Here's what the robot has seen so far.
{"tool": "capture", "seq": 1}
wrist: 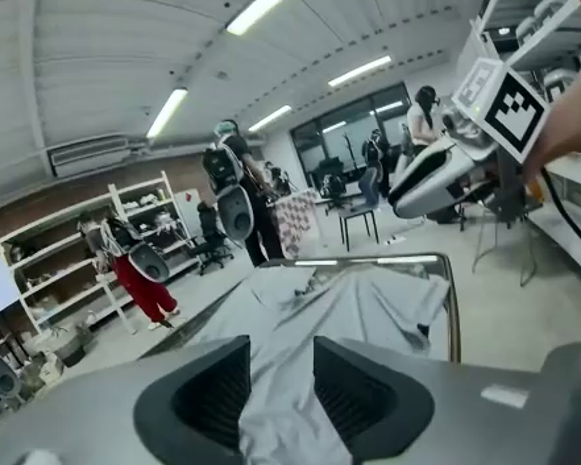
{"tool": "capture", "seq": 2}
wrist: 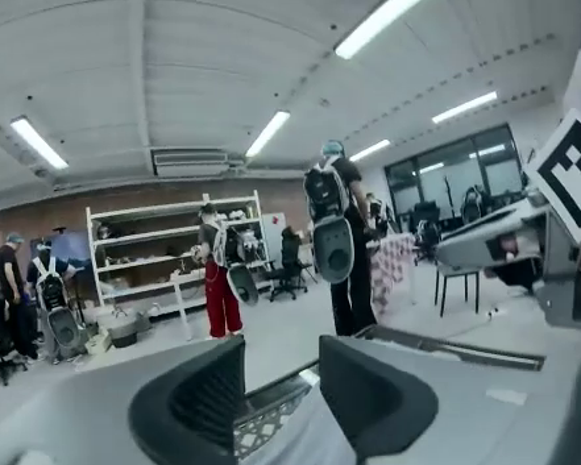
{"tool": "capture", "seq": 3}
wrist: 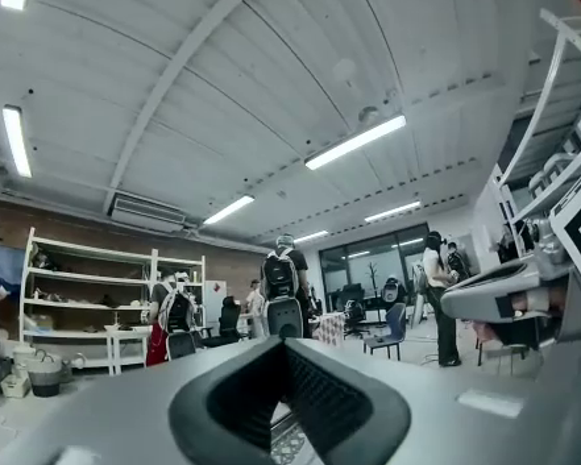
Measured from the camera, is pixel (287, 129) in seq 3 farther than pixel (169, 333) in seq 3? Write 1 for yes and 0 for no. 1
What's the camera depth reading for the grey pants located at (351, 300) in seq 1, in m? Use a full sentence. The camera depth at the grey pants located at (351, 300) in seq 1 is 0.41 m.
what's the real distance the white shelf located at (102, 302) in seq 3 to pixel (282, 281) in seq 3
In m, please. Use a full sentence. The real-world distance between the white shelf located at (102, 302) in seq 3 and pixel (282, 281) in seq 3 is approximately 2.92 m.
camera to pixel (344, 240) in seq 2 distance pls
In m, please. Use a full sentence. Pixel (344, 240) in seq 2 has a depth from the camera of 1.43 m.
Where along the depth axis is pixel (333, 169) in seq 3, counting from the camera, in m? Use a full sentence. The distance from the camera to pixel (333, 169) in seq 3 is 3.15 m.
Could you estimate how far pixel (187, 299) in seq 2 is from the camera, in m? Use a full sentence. Along the camera's viewing axis, pixel (187, 299) in seq 2 is 3.29 m out.
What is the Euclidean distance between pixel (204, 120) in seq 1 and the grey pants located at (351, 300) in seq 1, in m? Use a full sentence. The real-world distance between pixel (204, 120) in seq 1 and the grey pants located at (351, 300) in seq 1 is approximately 4.79 m.
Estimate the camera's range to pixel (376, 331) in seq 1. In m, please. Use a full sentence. Relative to the camera, pixel (376, 331) in seq 1 sits at a depth of 0.32 m.
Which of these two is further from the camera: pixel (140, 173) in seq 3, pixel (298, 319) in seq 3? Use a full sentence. Looking at pixel (140, 173) in seq 3 and pixel (298, 319) in seq 3, the one further back is pixel (140, 173) in seq 3.
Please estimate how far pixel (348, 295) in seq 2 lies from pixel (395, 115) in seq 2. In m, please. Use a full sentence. A straight line from pixel (348, 295) in seq 2 to pixel (395, 115) in seq 2 would be 3.70 m long.
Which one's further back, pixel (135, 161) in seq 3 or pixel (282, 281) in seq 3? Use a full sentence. Of pixel (135, 161) in seq 3 and pixel (282, 281) in seq 3, the camera is farther from pixel (135, 161) in seq 3.
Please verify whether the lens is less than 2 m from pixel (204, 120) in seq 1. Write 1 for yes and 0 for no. 0
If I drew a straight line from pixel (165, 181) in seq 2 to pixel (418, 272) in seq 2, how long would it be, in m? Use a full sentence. Measured point to point, pixel (165, 181) in seq 2 and pixel (418, 272) in seq 2 are 5.14 m apart.
